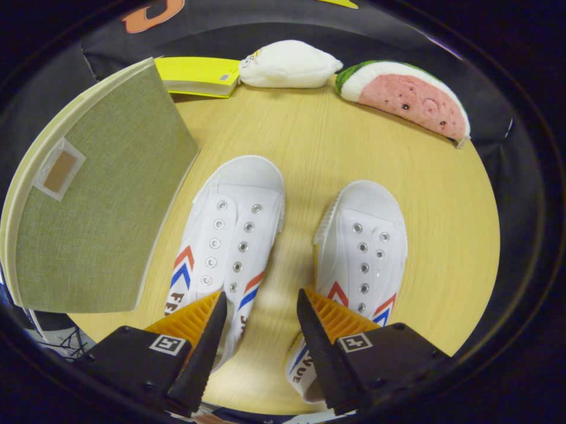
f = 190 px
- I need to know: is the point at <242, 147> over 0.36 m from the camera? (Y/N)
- N
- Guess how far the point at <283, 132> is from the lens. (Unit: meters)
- about 0.248 m
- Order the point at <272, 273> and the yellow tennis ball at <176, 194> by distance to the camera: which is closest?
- yellow tennis ball not found
